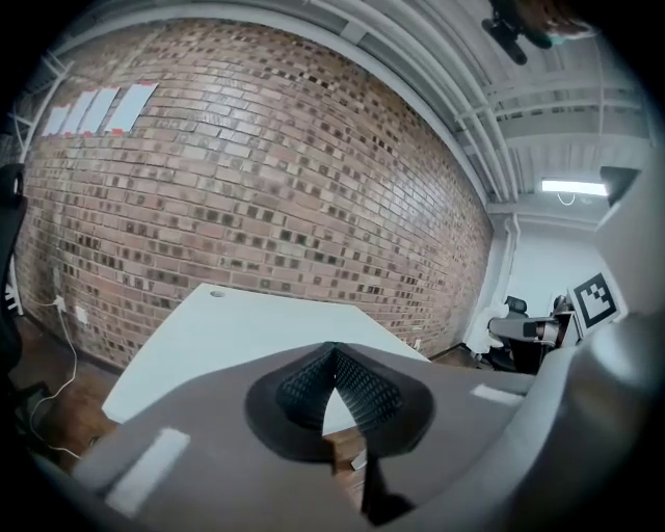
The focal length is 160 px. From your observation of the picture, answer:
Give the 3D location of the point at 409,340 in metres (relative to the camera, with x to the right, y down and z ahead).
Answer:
(0.767, 0.731, 1.323)

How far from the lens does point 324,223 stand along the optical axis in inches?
29.97

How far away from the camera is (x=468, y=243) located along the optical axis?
1.567 meters

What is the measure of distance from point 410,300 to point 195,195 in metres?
1.520

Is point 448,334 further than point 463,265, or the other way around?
point 448,334

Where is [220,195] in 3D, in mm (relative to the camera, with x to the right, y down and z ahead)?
(-456, -287, 543)

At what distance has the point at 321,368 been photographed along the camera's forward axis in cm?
8.6

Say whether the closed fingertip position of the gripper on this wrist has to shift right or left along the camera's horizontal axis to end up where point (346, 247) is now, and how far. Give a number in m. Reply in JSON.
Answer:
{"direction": "right", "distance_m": 0.080}

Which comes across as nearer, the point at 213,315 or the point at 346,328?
the point at 213,315

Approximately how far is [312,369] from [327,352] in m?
0.018

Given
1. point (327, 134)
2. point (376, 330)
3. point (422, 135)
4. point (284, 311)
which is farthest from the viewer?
point (422, 135)

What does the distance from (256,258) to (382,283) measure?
0.778m

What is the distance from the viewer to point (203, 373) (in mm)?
202

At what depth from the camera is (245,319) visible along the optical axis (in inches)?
17.11

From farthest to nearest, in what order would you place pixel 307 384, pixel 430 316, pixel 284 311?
pixel 430 316 → pixel 284 311 → pixel 307 384

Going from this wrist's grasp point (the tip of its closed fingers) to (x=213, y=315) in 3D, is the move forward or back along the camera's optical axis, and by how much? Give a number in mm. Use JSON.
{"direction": "forward", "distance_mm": 278}

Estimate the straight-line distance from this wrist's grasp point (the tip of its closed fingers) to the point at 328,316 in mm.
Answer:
573

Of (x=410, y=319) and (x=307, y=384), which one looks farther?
(x=410, y=319)

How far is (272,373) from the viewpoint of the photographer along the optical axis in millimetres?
65

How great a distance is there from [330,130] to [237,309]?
3.078 feet

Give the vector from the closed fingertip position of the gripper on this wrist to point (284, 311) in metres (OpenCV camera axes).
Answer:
(-0.187, 0.129, 0.472)

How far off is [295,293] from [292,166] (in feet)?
2.002

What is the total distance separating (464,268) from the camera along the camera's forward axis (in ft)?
5.354

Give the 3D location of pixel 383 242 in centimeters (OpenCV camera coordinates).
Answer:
(33.7, -13.8, 94.5)

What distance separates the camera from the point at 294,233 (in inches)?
27.92

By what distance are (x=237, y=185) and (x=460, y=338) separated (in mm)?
3652

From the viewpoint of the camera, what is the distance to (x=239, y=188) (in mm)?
570
